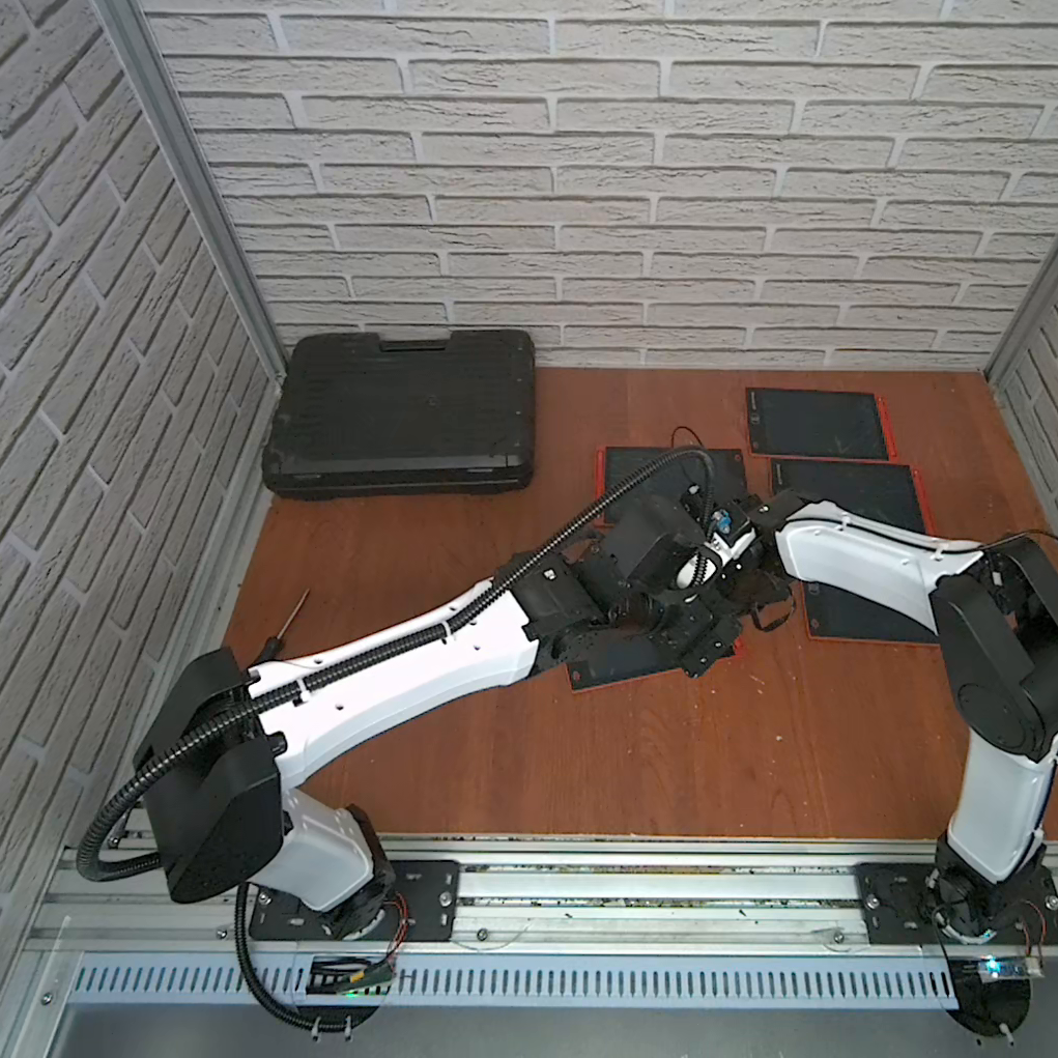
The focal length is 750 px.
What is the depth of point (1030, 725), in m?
0.491
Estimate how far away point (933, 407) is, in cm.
120.4
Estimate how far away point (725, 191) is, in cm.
102.6
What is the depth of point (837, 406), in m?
1.192
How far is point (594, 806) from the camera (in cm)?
81.8
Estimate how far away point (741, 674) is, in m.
0.914
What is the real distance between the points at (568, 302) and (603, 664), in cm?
55.8
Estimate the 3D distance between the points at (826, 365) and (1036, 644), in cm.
79.5
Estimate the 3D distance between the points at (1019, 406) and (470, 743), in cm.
99.6
